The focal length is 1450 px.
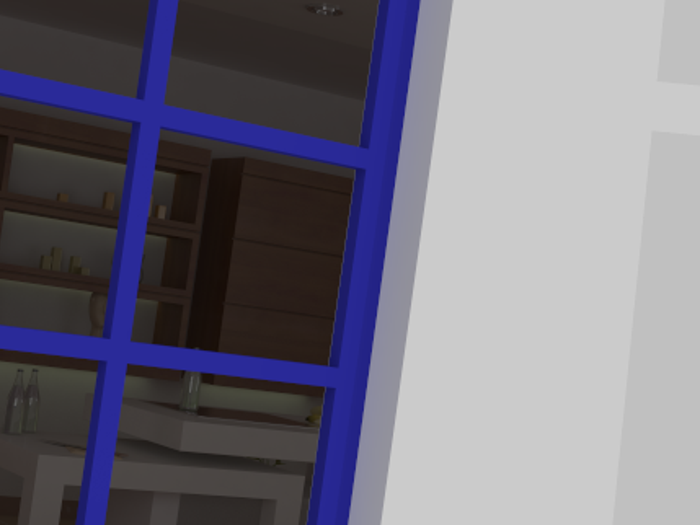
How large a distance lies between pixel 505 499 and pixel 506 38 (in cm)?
72

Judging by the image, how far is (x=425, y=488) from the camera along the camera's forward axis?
2.20 meters

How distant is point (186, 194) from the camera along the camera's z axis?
295 inches

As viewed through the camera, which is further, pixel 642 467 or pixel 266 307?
pixel 266 307

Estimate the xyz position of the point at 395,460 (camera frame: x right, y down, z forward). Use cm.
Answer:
(7, 30, 216)

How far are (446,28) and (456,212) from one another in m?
0.28

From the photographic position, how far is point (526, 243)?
7.51ft

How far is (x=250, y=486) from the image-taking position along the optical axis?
4933mm

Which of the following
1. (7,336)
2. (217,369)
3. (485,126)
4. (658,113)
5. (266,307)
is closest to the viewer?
(7,336)

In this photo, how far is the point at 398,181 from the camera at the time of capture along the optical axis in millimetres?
2241

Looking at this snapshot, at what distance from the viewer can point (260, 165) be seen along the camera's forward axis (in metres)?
7.57

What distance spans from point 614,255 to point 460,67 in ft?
1.40

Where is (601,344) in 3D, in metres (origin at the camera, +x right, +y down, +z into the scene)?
(0.40, 0.13, 2.38)

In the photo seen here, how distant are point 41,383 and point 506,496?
5371 mm

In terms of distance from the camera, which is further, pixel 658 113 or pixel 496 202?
pixel 658 113

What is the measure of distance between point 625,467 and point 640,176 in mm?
478

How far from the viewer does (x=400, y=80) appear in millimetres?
2247

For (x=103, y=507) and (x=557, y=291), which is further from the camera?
(x=557, y=291)

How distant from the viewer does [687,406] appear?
2494 millimetres

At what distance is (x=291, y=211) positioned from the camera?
303 inches

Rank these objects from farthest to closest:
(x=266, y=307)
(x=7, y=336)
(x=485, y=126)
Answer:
(x=266, y=307)
(x=485, y=126)
(x=7, y=336)

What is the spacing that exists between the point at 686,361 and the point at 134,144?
3.42ft

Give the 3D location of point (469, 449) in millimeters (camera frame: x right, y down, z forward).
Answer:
(182, 288, 2240)
